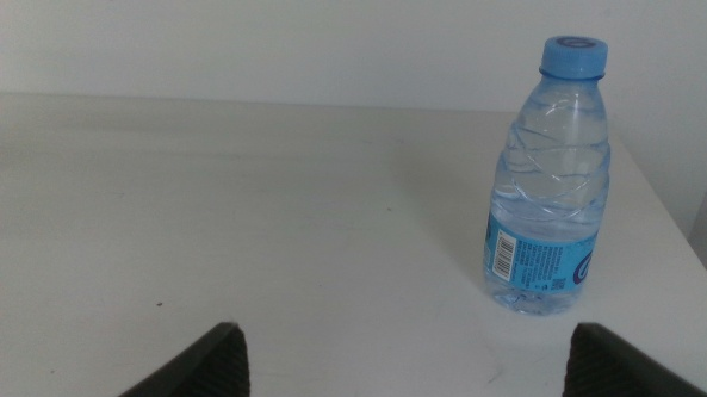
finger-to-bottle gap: 20.1 cm
